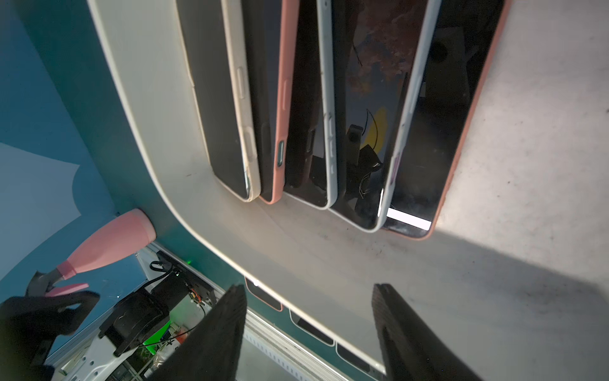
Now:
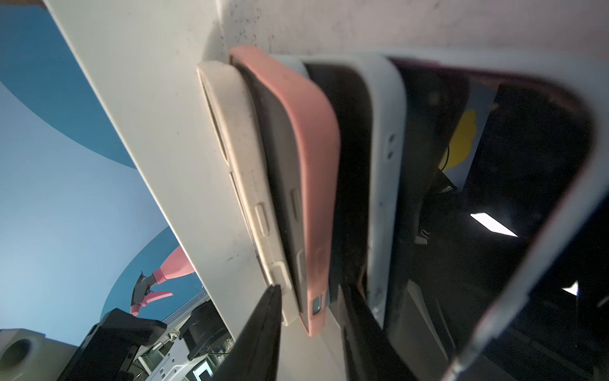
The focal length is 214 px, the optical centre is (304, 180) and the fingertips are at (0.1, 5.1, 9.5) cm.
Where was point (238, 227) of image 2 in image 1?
[196, 146]
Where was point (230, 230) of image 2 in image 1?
[189, 149]
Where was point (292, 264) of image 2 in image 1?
[257, 134]
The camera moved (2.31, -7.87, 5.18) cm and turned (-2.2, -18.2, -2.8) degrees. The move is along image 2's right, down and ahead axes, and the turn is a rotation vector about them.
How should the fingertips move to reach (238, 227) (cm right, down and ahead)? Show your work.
Same point in image 1: (196, 146)
Lens distortion: small
With the camera's turn undone = (196, 146) rotated by (2.2, 18.2, 2.8) degrees = (273, 138)
Disparity in y = 138 - 227 = -89 px
Pixels from centre = 138 - 180 = -42 px
Depth = (focal length * move down - pixels from centre * move ahead) / disparity = (214 * (-7.87) - (-42) * 5.18) / (-89) = (-1684.18 - (-217.56)) / (-89) = -1466.62 / (-89) = 16.5 cm
Right of the camera ~ -5.1 cm
Down from the camera ~ 3.4 cm
Offset = (right, down, depth) - fingertips = (-5.1, 3.4, 16.5) - (0.1, 5.1, 9.5) = (-5.2, -1.7, 7.0) cm
Between the fingers? no
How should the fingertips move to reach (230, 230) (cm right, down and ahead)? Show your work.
Same point in image 1: (189, 149)
Lens distortion: small
With the camera's turn undone = (189, 149) rotated by (2.2, 18.2, 2.8) degrees = (267, 141)
Disparity in y = 141 - 230 = -89 px
Pixels from centre = 141 - 180 = -39 px
Depth = (focal length * move down - pixels from centre * move ahead) / disparity = (214 * (-7.87) - (-39) * 5.18) / (-89) = (-1684.18 - (-202.02)) / (-89) = -1482.16 / (-89) = 16.7 cm
Right of the camera ~ -5.8 cm
Down from the camera ~ 3.7 cm
Offset = (right, down, depth) - fingertips = (-5.8, 3.7, 16.7) - (0.1, 5.1, 9.5) = (-5.9, -1.4, 7.2) cm
Between the fingers? no
